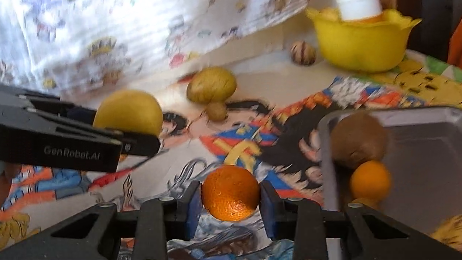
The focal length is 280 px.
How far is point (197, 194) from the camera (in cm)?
12.6
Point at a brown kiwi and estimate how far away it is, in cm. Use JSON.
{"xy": [359, 139], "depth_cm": 22.2}
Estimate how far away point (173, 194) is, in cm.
23.2
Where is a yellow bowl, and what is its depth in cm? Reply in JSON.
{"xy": [374, 47], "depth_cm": 39.6}
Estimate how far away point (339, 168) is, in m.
0.235
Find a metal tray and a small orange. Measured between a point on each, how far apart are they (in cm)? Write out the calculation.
Metal tray: pixel (448, 170), depth: about 20.4 cm
Small orange: pixel (230, 190), depth: about 13.3 cm
Difference across the image: about 21.2 cm
Depth difference = 20.4 - 13.3 = 7.1 cm
Total distance = sqrt(difference across the image^2 + depth difference^2) = sqrt(21.2^2 + 7.1^2) = 22.4 cm
